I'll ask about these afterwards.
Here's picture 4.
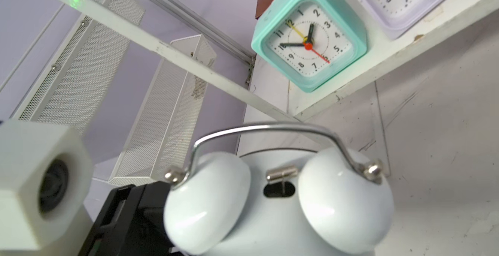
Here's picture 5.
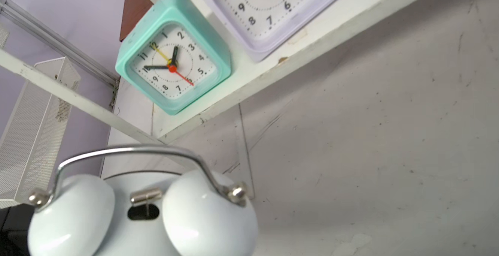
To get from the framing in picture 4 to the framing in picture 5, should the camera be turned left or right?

Right.

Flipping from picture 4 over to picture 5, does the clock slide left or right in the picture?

Left.

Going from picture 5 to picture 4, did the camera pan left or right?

Left.

